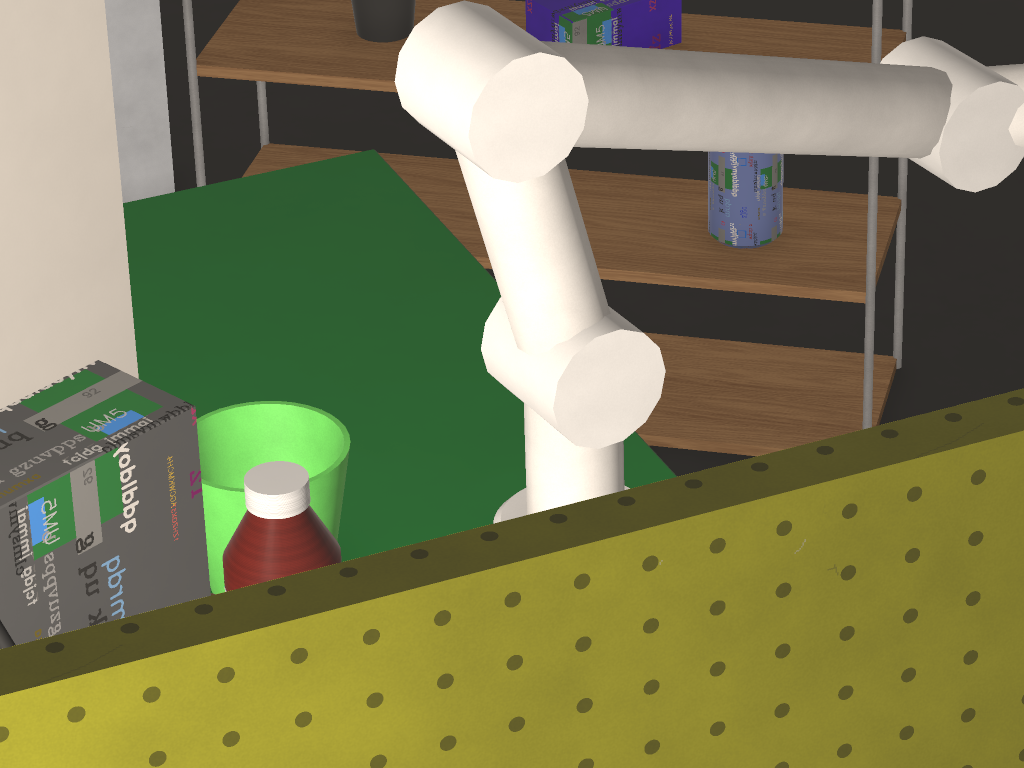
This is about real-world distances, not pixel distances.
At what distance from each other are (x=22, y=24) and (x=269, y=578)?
0.28 meters

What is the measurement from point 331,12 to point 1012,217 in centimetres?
85.4

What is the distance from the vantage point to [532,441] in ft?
5.93

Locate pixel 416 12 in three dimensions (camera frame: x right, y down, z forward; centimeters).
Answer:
(-9.5, -37.0, 365.3)

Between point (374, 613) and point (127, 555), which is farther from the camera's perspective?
point (127, 555)

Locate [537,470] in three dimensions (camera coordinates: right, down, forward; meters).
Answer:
(0.013, 0.043, 1.812)

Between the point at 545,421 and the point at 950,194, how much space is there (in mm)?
2372

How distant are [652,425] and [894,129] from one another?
175.5 centimetres

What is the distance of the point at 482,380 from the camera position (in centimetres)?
203.4

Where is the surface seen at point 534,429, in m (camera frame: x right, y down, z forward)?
(0.011, 0.022, 1.801)

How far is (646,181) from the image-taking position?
12.213 feet

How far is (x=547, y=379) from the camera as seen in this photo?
1.76m

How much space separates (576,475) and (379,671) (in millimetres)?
850

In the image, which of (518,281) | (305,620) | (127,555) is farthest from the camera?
(518,281)

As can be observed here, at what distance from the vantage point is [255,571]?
168.5cm

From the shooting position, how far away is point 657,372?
1.78m

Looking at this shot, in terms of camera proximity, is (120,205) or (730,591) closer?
(730,591)

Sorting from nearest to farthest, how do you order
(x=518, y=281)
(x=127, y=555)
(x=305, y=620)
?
1. (x=305, y=620)
2. (x=127, y=555)
3. (x=518, y=281)

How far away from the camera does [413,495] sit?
1931mm

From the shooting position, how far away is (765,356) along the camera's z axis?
3.78 meters

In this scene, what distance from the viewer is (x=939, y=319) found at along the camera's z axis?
385.8 cm

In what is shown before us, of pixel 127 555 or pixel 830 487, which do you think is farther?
pixel 127 555

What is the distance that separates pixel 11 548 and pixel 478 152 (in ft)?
0.94
